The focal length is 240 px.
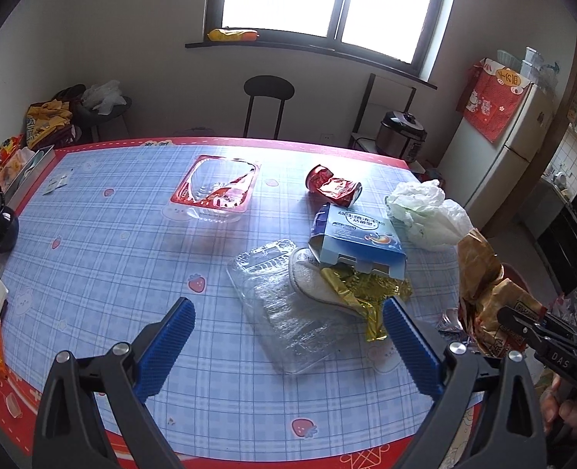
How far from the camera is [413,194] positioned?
375mm

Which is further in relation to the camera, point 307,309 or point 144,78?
point 144,78

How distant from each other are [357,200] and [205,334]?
376 millimetres

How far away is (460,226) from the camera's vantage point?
30.8cm

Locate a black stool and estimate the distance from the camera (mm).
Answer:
[268, 86], 975 mm

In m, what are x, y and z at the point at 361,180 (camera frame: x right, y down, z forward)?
(0.168, -0.125, 0.526)

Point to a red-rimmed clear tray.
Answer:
(217, 187)

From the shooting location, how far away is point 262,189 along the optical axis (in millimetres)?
456

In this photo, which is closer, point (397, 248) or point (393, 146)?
point (397, 248)

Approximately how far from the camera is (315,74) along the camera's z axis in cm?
110.6

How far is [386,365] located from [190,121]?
4.646 ft

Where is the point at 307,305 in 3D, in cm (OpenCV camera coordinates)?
(2.4, 8.7, 28.4)

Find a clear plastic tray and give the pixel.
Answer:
(286, 307)

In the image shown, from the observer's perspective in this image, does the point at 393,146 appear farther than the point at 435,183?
Yes

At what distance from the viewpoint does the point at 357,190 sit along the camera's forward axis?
0.414 meters

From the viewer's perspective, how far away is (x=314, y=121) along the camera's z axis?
1353mm

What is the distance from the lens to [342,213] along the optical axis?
379mm

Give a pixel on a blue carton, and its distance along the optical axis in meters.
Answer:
(357, 237), 0.306 meters

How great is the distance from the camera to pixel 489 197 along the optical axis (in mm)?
1255

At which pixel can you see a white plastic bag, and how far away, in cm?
(425, 210), 32.9 cm

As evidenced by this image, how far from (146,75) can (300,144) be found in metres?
1.033

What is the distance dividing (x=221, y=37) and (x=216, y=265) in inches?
45.59

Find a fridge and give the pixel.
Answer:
[510, 149]
